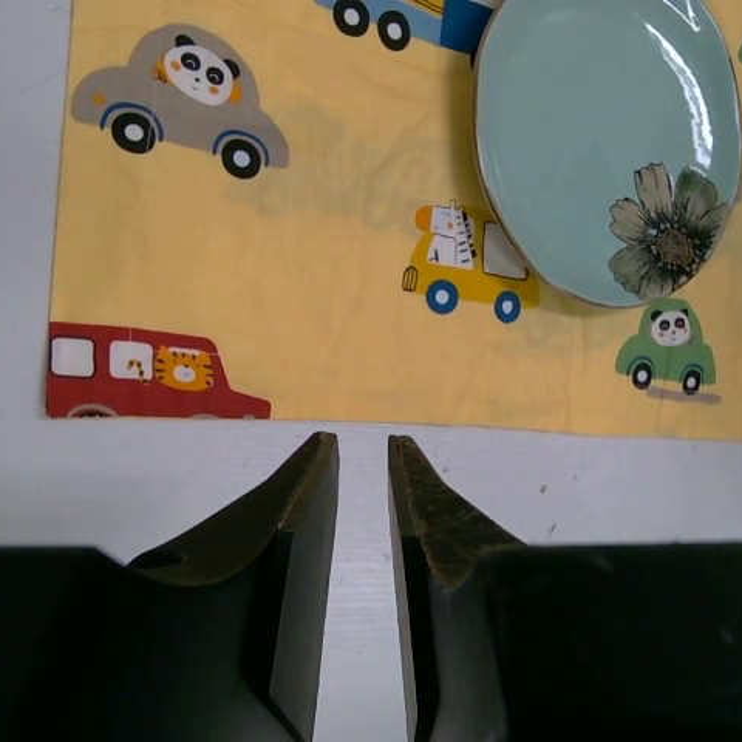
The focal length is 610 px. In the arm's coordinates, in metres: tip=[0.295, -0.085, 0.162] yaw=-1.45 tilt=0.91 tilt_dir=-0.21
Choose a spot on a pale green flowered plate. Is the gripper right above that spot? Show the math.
Pale green flowered plate: pixel (611, 124)
Going straight down, the gripper lands at: (247, 401)
Offset right in the image ≈ 0.211 m
Offset up in the image ≈ 0.156 m
Image right, in the arm's axes = (cos(yaw), sin(yaw)) = (cos(-1.45), sin(-1.45)) = (0.121, -0.993)
Image up, in the arm's axes = (-sin(yaw), cos(yaw)) = (0.993, 0.121)
Move = offset right × image right + offset up × image up = 0.211 × (0.121, -0.993) + 0.156 × (0.993, 0.121) = (0.180, -0.191) m
Target = tip + move = (0.295, -0.085) + (0.180, -0.191) = (0.475, -0.276) m
Distance to move = √(0.180² + (-0.191)²) = 0.262 m
Lined up (within 0.02 m)? 0.262 ≥ 0.02, so no
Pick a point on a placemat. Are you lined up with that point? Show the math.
Placemat: pixel (283, 251)
Going straight down, the gripper lands at: (247, 401)
Offset right in the image ≈ 0.018 m
Offset up in the image ≈ 0.070 m
Image right, in the arm's axes = (cos(yaw), sin(yaw)) = (cos(-1.45), sin(-1.45)) = (0.121, -0.993)
Image up, in the arm's axes = (-sin(yaw), cos(yaw)) = (0.993, 0.121)
Move = offset right × image right + offset up × image up = 0.018 × (0.121, -0.993) + 0.070 × (0.993, 0.121) = (0.072, -0.009) m
Target = tip + move = (0.295, -0.085) + (0.072, -0.009) = (0.367, -0.094) m
Distance to move = √(0.072² + (-0.009)²) = 0.073 m
Lined up (within 0.02 m)? 0.073 ≥ 0.02, so no
